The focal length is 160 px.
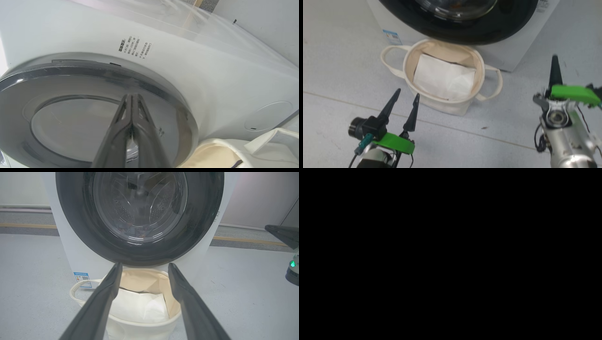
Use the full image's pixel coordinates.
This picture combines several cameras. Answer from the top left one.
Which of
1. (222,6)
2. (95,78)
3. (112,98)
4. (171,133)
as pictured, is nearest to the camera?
(95,78)

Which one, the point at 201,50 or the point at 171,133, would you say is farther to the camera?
the point at 171,133

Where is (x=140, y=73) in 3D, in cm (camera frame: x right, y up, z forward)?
(-1.5, 1.7, 26.2)

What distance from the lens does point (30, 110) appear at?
0.309 metres

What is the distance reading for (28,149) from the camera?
39.4cm

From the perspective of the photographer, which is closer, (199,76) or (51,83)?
(51,83)

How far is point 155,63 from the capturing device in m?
0.281

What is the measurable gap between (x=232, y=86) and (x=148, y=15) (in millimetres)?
218

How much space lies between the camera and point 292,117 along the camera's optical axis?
439mm

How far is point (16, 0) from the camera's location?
0.190m

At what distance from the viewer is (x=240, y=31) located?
0.568 metres

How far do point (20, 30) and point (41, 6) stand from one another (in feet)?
0.180

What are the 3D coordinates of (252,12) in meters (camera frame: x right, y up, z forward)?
(0.387, 0.271, 0.616)

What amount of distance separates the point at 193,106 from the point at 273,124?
24.3 centimetres

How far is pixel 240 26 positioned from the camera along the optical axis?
65.5 centimetres

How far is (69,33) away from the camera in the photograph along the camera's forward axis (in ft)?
0.750

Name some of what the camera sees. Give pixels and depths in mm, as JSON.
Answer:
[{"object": "door", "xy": [23, 114], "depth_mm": 305}]

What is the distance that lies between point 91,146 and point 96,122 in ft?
0.412
